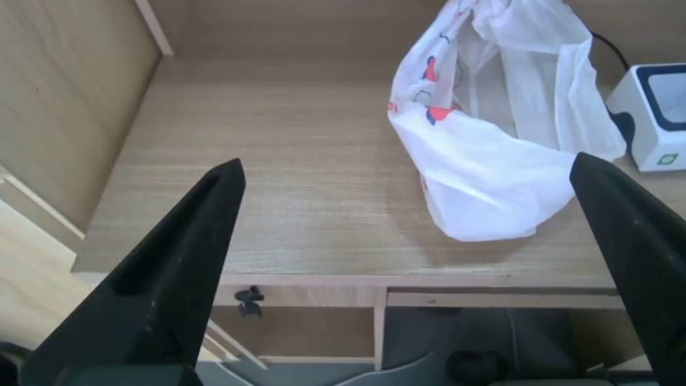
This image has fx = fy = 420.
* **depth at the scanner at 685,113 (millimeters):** 443
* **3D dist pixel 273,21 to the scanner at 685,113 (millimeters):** 545
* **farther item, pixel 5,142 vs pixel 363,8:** pixel 363,8
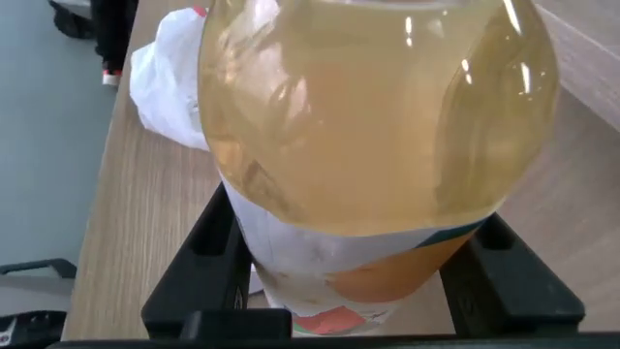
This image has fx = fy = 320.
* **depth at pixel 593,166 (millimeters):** 320
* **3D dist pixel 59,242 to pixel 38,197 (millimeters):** 205
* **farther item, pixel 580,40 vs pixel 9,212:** pixel 9,212
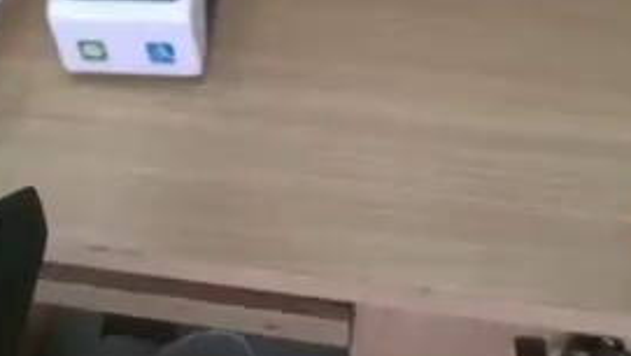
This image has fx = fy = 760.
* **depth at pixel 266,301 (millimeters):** 516
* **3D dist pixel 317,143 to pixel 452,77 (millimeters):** 102
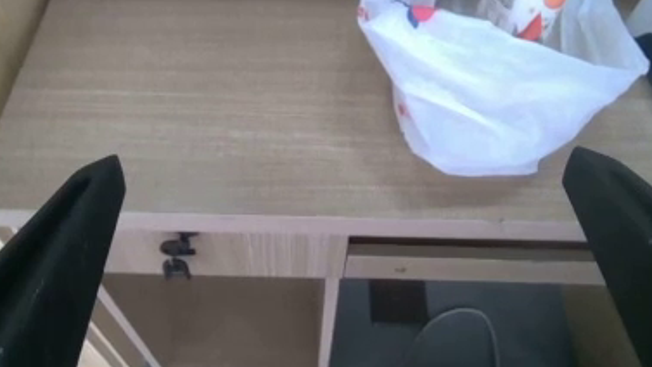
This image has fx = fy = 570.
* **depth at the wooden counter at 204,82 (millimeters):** 542
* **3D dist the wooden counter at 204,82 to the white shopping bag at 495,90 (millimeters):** 262
